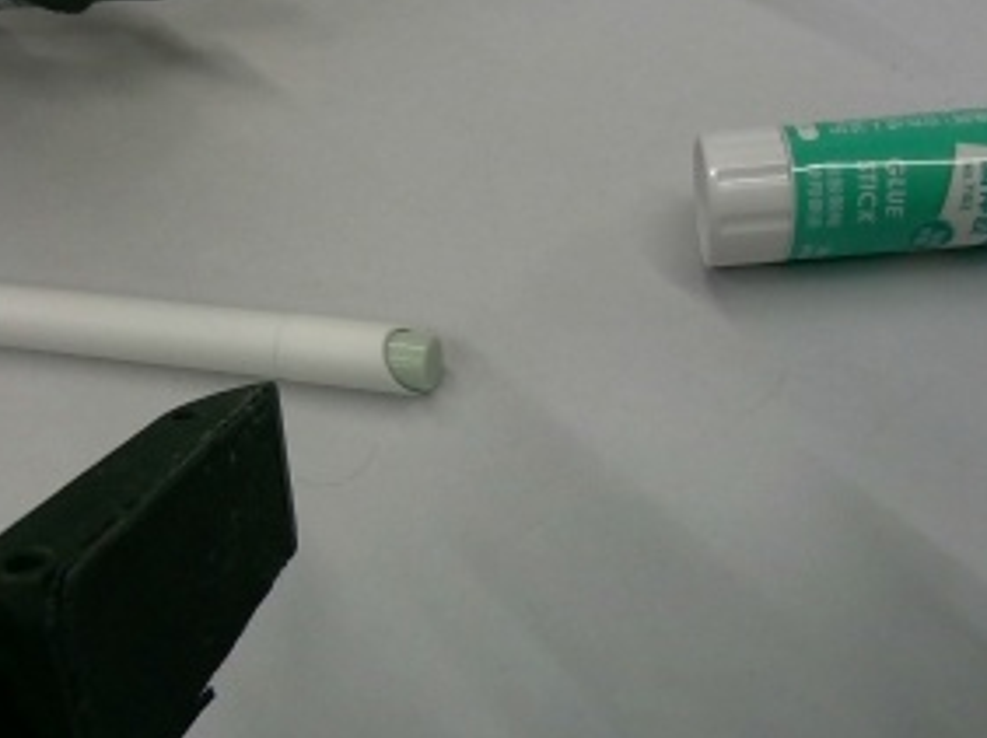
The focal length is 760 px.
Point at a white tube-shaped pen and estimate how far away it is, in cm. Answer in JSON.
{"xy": [274, 344], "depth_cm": 13.7}
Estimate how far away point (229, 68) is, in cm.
19.5
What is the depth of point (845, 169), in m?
0.130
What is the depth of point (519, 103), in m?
0.179
